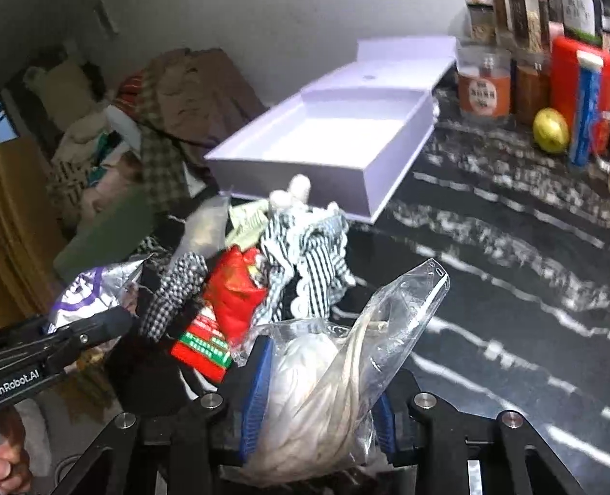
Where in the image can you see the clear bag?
(338, 369)

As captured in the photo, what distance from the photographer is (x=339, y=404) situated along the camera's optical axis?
8.4cm

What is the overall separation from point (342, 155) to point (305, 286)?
0.774ft

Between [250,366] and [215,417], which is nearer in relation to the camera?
[215,417]

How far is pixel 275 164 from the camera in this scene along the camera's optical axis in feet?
0.94

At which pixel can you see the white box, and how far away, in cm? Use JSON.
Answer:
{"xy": [334, 138], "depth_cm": 40.8}

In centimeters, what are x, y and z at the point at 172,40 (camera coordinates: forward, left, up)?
(103.1, 62.1, 96.2)

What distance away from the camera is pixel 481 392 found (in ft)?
0.46

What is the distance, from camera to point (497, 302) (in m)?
0.18

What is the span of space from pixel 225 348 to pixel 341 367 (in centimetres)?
13.4

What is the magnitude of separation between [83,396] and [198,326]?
3.842 feet

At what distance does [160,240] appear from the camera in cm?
36.0

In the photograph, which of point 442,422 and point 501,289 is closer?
point 442,422

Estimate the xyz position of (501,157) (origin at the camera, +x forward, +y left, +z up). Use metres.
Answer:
(0.289, -0.233, 0.112)

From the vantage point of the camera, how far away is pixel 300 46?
720 mm

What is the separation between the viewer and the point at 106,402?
959 millimetres

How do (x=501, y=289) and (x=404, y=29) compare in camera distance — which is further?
(x=404, y=29)

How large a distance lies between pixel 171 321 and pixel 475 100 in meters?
0.47

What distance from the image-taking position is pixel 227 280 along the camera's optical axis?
0.21 metres
